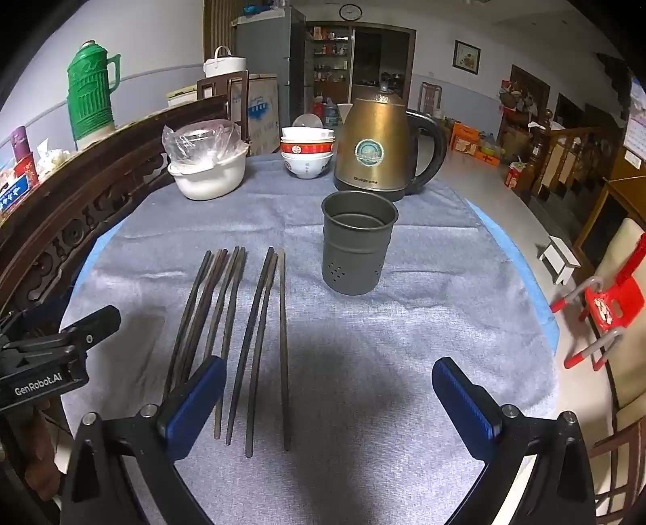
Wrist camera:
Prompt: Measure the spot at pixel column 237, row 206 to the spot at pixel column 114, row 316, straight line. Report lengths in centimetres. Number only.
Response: 35.8

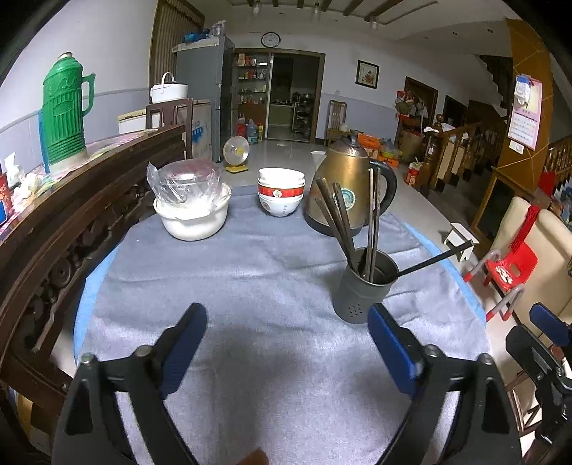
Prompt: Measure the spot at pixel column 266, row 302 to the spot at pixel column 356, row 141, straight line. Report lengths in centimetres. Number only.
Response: 38.6

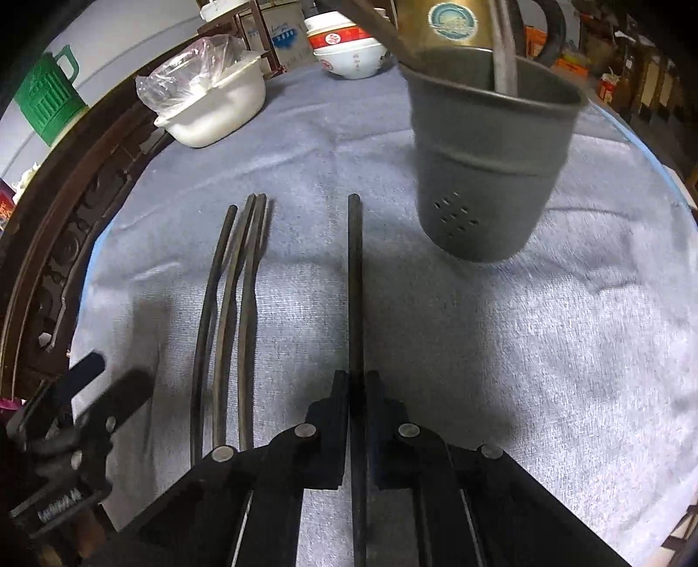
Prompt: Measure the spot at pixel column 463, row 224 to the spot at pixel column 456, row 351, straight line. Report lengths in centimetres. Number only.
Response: 6.2

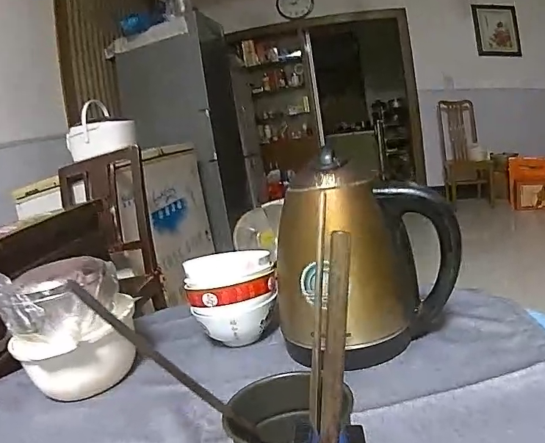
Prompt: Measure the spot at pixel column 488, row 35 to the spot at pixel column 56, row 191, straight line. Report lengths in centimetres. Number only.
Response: 424.8

